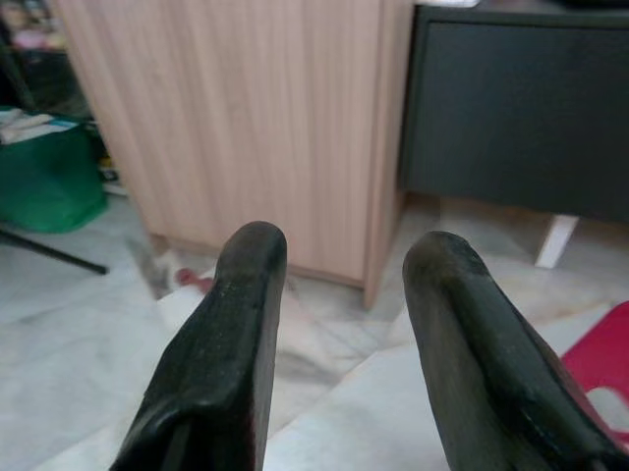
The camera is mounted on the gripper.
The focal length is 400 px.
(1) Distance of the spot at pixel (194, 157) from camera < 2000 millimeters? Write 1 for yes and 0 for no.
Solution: 1
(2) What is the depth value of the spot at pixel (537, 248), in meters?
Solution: 1.020
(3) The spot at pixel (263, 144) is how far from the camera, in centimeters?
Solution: 69.7
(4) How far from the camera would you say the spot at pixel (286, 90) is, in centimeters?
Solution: 61.7
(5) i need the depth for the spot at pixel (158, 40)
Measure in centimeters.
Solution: 63.6
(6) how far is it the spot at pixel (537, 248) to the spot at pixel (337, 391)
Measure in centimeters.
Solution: 65.5
